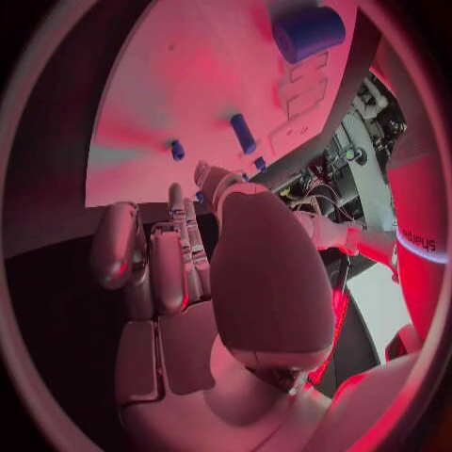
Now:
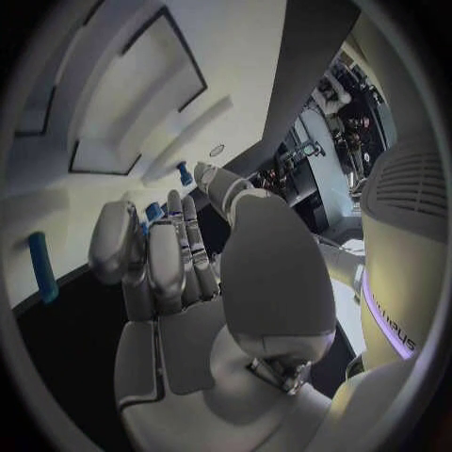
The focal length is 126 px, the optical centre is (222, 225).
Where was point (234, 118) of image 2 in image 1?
[316, 113]
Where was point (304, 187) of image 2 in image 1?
[347, 191]
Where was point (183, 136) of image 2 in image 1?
[300, 115]
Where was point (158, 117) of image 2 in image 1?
[310, 102]
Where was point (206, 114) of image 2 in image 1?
[310, 108]
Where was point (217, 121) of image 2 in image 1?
[311, 113]
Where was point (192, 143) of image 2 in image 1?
[300, 121]
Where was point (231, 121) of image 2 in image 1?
[315, 114]
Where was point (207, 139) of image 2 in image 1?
[304, 122]
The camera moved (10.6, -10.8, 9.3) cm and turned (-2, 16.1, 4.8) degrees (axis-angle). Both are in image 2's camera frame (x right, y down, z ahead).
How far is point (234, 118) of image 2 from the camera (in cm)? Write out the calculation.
Same point in image 1: (316, 113)
Lens distortion: too large to triangulate
Estimated depth ≈ 11.8 cm
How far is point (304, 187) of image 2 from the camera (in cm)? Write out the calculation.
Same point in image 1: (347, 191)
Lens distortion: too large to triangulate
Estimated depth ≈ 121.6 cm
